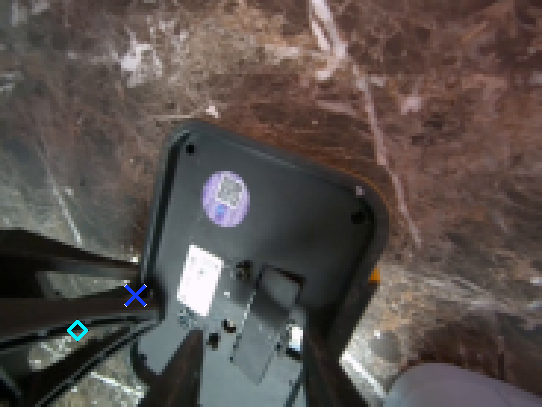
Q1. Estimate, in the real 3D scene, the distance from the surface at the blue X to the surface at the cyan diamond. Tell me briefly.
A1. Looks like 1.2 inches.

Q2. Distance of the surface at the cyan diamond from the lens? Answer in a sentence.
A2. That's 3.7 inches.

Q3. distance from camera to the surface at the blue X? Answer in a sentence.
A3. Its depth is about 4.8 inches.

